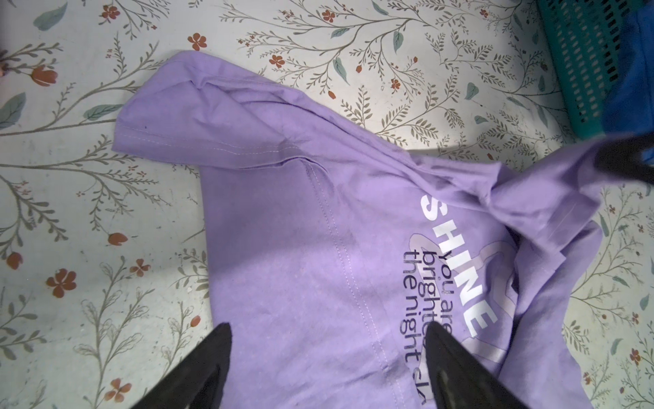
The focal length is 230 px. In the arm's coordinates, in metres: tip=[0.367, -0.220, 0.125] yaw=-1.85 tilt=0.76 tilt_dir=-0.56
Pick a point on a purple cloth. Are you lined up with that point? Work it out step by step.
Purple cloth: at (362, 242)
Spot straight below the gripper: (291, 302)
Error right in the picture ≈ 0.066 m
Error up in the picture ≈ 0.049 m
Picture right, in the arm's axes = (cos(yaw), sin(yaw)) = (cos(-1.85), sin(-1.85)) = (-0.276, -0.961)
Picture up, in the arm's axes = (-sin(yaw), cos(yaw)) = (0.961, -0.276)
Move = error right × picture right + error up × picture up = 0.066 × (-0.276, -0.961) + 0.049 × (0.961, -0.276) = (0.029, -0.077) m
Goal = tip + move = (0.367, -0.220) + (0.029, -0.077) = (0.396, -0.297) m
Length of the move = √(0.029² + (-0.077)²) = 0.082 m
Lined up (within 0.02 m)? 0.082 ≥ 0.02, so no
